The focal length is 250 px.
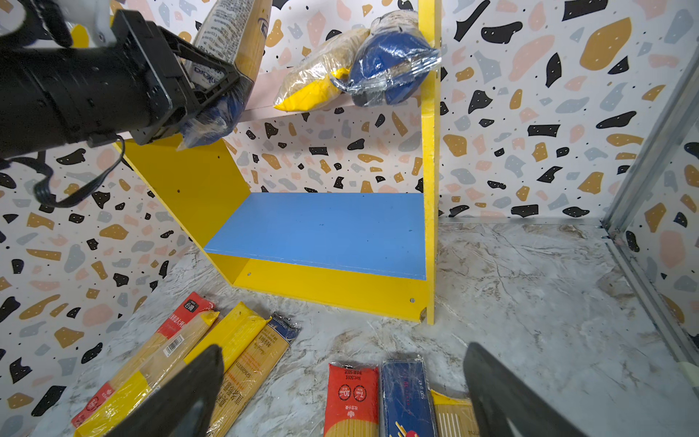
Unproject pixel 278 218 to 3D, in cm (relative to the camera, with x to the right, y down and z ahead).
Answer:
(-15.5, 0.5, 57.9)

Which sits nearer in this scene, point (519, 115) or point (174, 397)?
point (174, 397)

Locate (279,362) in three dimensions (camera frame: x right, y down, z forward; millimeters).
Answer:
(-128, 268, 480)

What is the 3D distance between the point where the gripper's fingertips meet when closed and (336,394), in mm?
367

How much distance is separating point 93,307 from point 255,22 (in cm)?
80.0

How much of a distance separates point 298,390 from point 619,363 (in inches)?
19.82

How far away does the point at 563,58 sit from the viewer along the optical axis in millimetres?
415

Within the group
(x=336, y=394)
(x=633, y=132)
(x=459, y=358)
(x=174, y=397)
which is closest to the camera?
(x=174, y=397)

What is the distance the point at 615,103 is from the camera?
431mm

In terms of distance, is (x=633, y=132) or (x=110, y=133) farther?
(x=633, y=132)

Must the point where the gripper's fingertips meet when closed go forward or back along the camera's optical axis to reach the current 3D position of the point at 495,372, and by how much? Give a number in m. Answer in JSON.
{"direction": "back", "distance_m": 0.018}

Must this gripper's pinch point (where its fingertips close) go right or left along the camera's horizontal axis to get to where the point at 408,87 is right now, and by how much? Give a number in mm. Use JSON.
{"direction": "right", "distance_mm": 49}

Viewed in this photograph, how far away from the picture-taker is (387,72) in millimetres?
179

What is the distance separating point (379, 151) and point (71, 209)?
788 millimetres

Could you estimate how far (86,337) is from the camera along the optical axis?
2.082ft

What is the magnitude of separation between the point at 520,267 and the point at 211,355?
59.0 centimetres

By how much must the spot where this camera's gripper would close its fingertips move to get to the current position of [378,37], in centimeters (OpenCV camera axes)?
(2.6, -17.2, 8.3)

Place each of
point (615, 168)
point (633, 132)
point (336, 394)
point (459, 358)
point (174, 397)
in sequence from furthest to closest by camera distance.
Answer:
point (615, 168) > point (633, 132) > point (459, 358) > point (336, 394) > point (174, 397)

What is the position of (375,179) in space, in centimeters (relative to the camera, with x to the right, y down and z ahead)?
(8.6, -9.5, 67.6)

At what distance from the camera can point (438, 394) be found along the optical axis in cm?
36.8

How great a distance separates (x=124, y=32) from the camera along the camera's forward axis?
180 millimetres

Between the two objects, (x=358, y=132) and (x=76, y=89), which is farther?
(x=358, y=132)

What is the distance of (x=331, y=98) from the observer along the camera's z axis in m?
0.226

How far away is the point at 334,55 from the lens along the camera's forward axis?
20.3cm

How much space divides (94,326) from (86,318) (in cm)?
2.8

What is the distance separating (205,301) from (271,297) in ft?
0.542

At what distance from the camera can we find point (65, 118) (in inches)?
6.42
